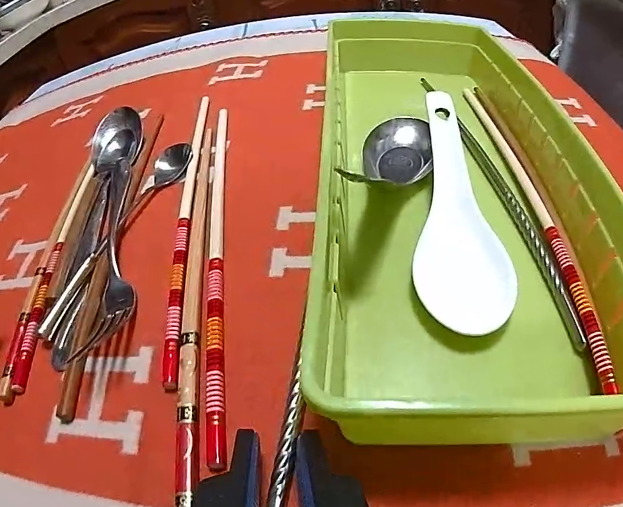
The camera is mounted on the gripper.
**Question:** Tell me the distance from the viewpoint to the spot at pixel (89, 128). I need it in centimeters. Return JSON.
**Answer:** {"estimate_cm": 32.1}

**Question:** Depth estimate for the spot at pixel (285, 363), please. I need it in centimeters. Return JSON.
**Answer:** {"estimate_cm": 14.4}

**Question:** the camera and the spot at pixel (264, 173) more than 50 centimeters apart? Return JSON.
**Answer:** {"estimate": false}

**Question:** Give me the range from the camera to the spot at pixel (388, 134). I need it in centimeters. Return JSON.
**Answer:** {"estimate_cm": 21.8}

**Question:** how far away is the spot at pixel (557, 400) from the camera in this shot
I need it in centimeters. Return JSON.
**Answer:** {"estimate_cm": 7.7}

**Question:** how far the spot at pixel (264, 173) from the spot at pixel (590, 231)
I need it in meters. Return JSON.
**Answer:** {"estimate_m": 0.165}

